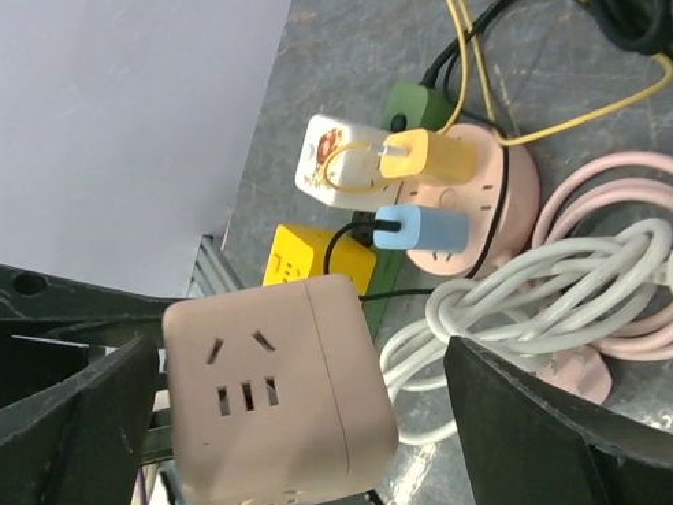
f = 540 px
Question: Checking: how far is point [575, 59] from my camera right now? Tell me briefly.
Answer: Point [575, 59] appears at a camera distance of 326 mm.

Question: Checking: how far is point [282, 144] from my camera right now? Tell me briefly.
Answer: Point [282, 144] appears at a camera distance of 621 mm.

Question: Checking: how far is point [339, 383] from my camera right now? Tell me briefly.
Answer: Point [339, 383] appears at a camera distance of 139 mm.

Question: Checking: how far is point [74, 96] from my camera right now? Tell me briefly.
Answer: Point [74, 96] appears at a camera distance of 632 mm.

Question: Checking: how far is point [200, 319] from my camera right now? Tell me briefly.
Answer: Point [200, 319] appears at a camera distance of 148 mm.

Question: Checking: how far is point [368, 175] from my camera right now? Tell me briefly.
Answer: Point [368, 175] appears at a camera distance of 371 mm.

